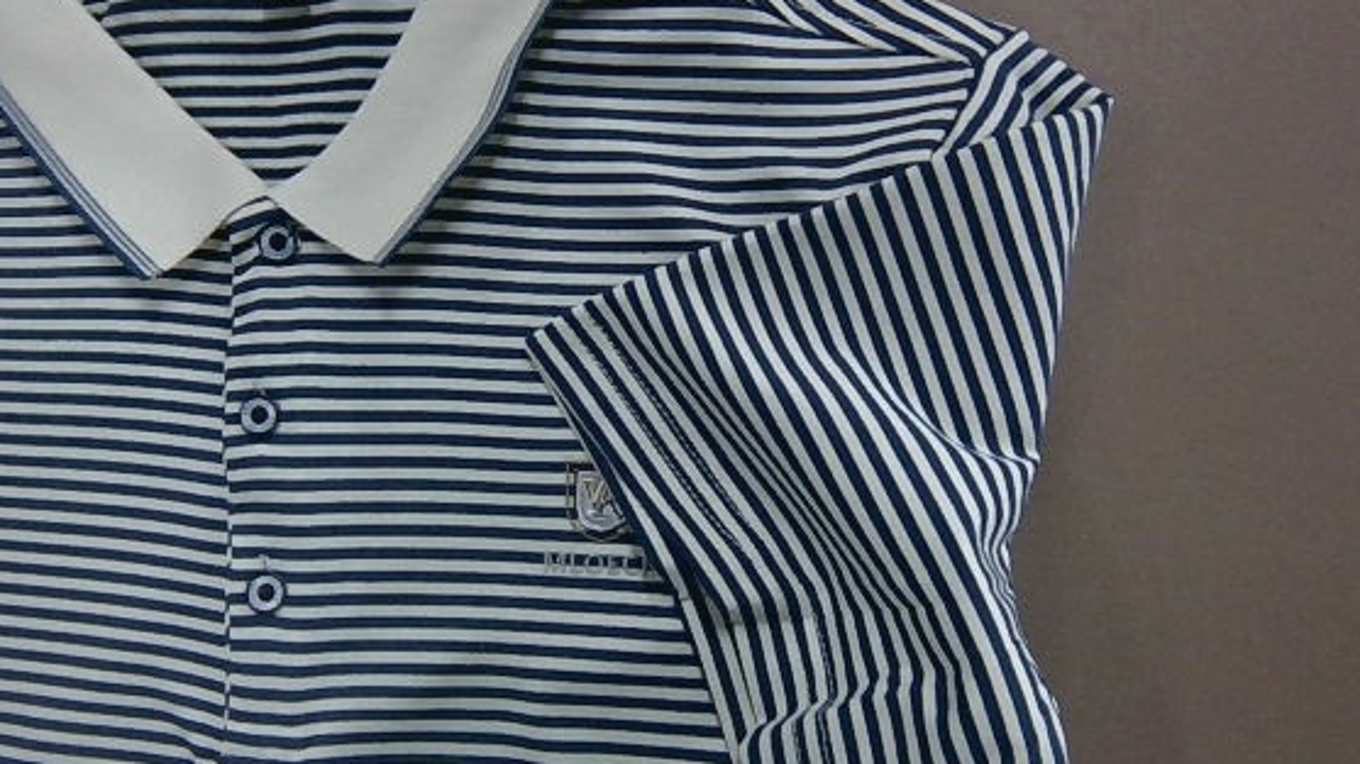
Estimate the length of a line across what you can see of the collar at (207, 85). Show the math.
Physical size ≈ 15.8 cm
Edges: (11, 119), (533, 30)
Size in the image = √((533 − 11)² + (119 − 30)²) = 530 px
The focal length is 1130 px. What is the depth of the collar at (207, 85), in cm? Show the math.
Distance = focal length × physical size ÷ size in the image = 1130 × 15.8 ÷ 530 = 33.7 cm
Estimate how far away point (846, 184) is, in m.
0.30
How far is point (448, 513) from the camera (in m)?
0.31
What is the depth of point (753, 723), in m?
0.30
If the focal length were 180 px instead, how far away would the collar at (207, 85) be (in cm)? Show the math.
Distance = focal length × physical size ÷ size in the image = 180 × 15.8 ÷ 530 = 5.4 cm
